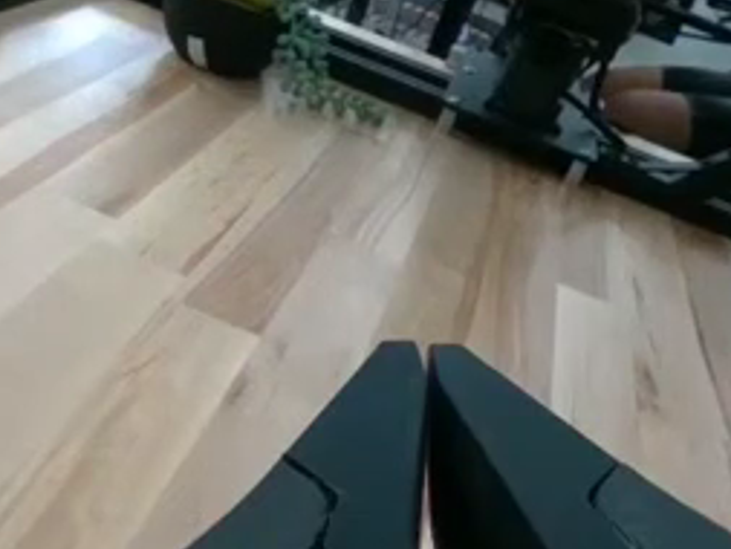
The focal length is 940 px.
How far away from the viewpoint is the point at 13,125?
1.600ft

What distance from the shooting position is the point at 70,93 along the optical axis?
0.54 m

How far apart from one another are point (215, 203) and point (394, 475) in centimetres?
43.0

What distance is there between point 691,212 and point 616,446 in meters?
0.35

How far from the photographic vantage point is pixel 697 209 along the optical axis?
723 mm

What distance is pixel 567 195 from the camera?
67.9 centimetres

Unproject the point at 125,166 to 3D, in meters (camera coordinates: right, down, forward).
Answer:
(-0.127, -0.058, 0.493)

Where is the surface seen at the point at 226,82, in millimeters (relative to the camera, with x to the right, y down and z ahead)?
(-97, -135, 650)

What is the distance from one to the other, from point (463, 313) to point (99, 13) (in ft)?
1.28

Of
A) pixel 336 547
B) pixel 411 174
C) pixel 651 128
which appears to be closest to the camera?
pixel 336 547

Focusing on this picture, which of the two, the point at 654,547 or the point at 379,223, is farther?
the point at 379,223

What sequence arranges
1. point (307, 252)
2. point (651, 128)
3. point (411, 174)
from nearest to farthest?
point (307, 252) → point (411, 174) → point (651, 128)

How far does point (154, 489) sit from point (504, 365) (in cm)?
19.7

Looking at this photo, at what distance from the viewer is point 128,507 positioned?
0.30 meters

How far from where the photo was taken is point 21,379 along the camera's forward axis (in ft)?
1.09

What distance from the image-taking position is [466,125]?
0.72 metres

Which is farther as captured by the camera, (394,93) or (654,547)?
(394,93)

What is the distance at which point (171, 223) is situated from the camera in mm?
459

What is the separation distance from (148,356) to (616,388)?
0.764 feet

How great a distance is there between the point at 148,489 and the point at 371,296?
18.1 cm

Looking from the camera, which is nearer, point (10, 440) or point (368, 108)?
point (10, 440)

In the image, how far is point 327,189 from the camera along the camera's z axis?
0.55m

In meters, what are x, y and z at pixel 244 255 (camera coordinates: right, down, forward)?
(-0.059, -0.010, 0.454)
